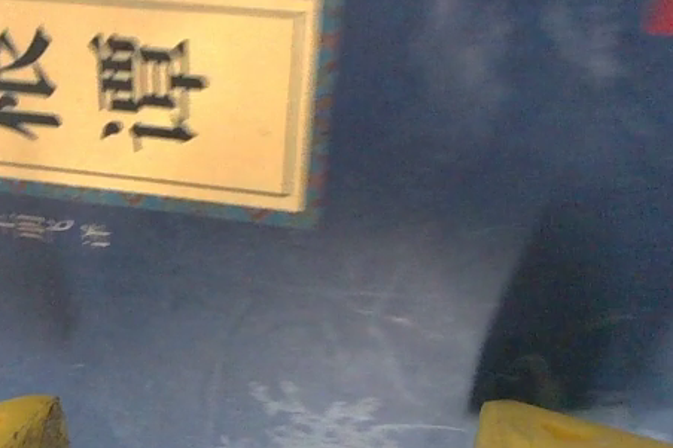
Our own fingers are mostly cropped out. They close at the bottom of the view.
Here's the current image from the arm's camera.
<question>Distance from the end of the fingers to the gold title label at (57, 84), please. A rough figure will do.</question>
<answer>6 centimetres</answer>
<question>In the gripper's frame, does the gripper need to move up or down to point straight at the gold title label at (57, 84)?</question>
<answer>up</answer>
